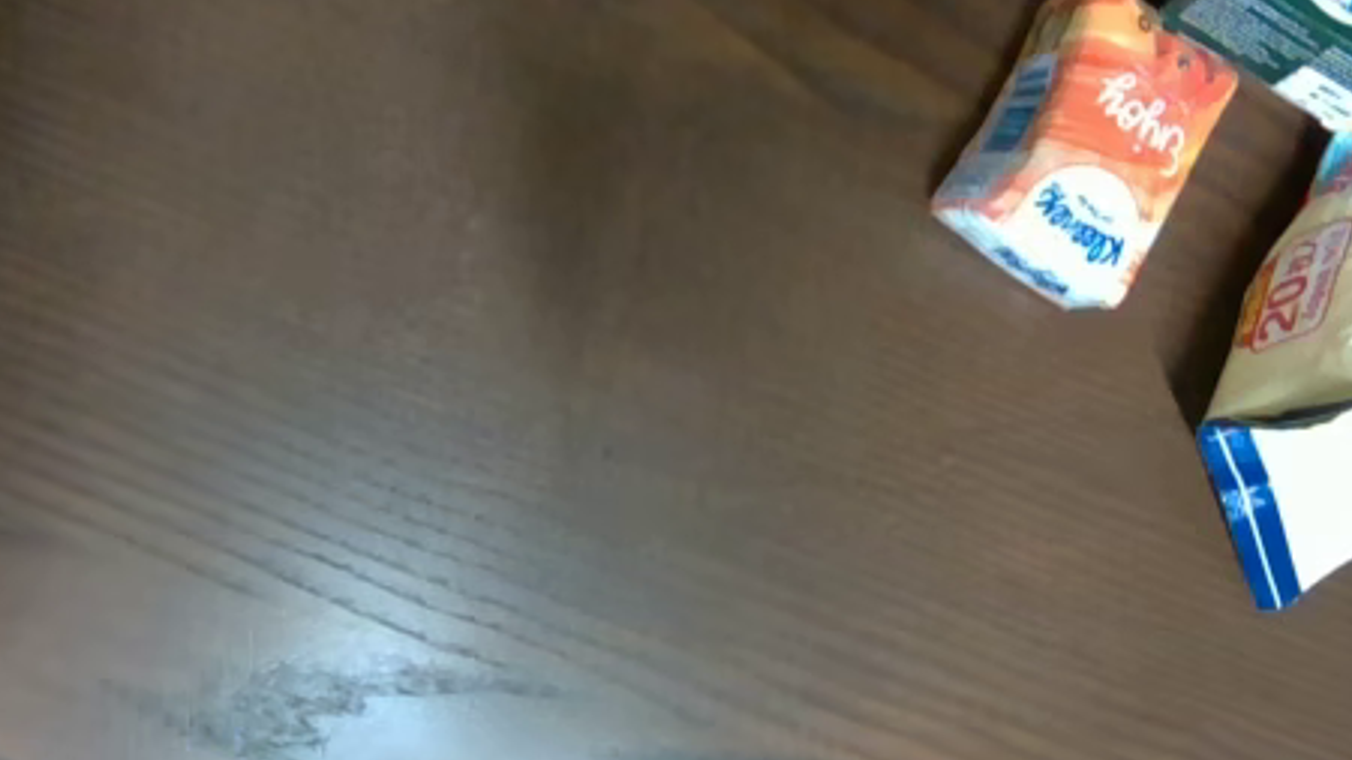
The range from the camera to the snack bag located at x=1059, y=193 is 0.247 metres.
The physical width of the snack bag located at x=1059, y=193 comes out to 0.052 metres.
